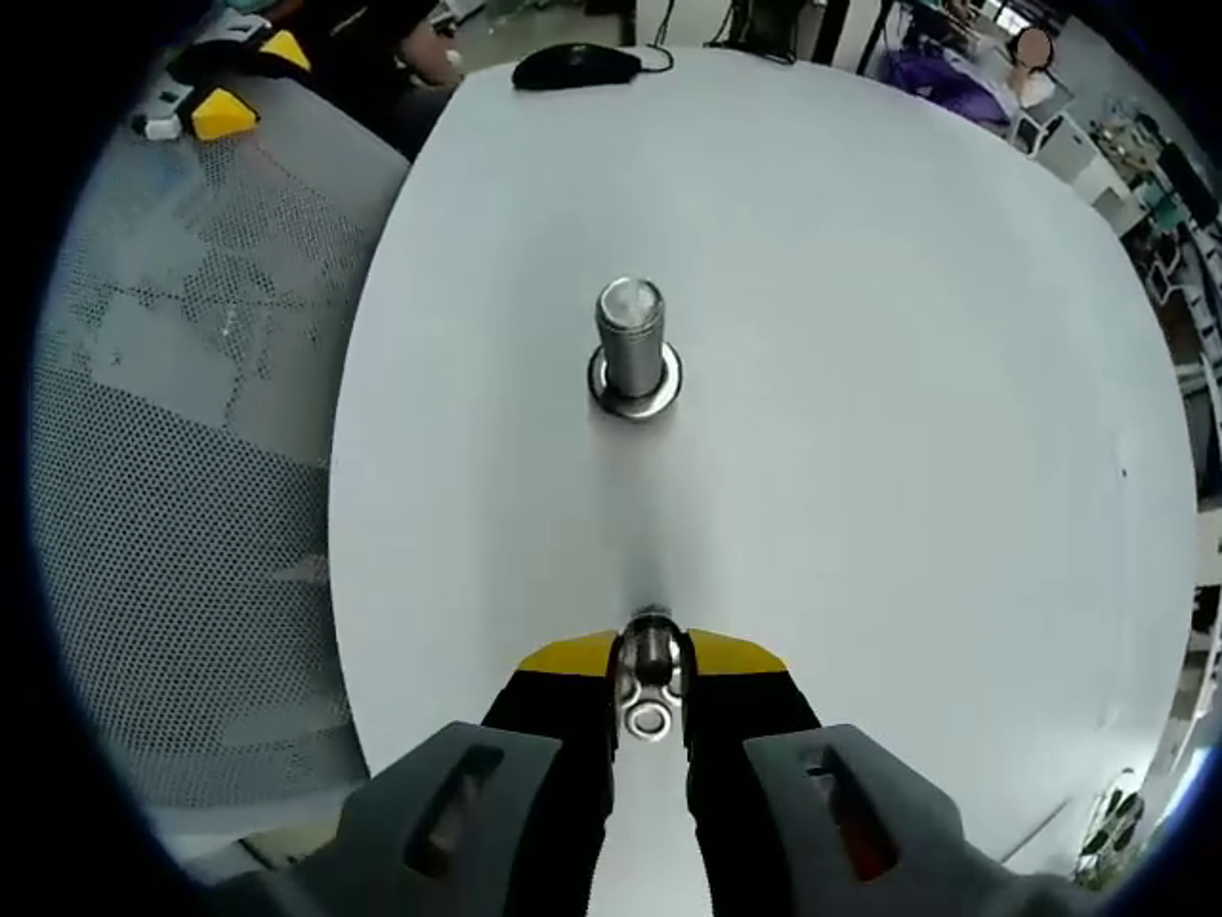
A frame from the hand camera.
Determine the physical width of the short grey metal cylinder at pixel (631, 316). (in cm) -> Looks like 1.8 centimeters.
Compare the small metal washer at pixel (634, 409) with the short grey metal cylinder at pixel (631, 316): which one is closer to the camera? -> That's the short grey metal cylinder.
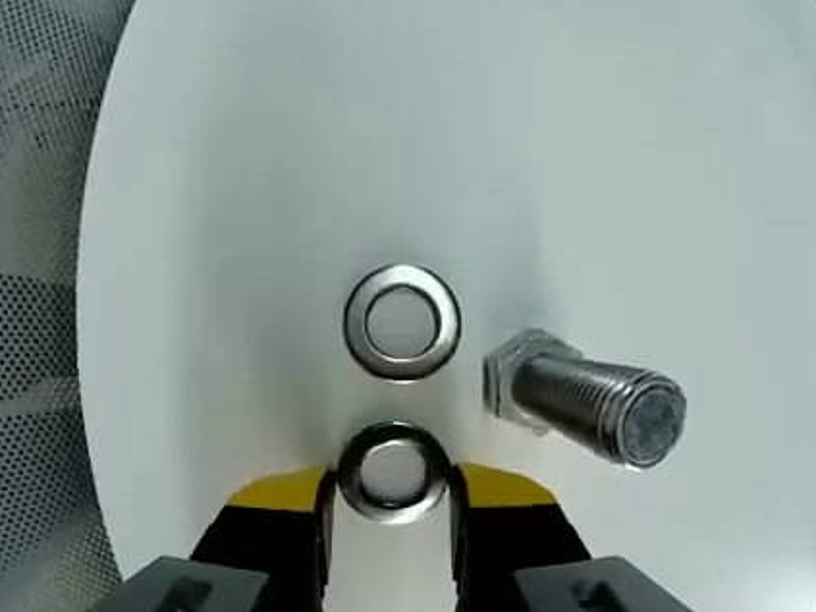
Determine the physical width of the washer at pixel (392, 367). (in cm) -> Looks like 3.7 centimeters.
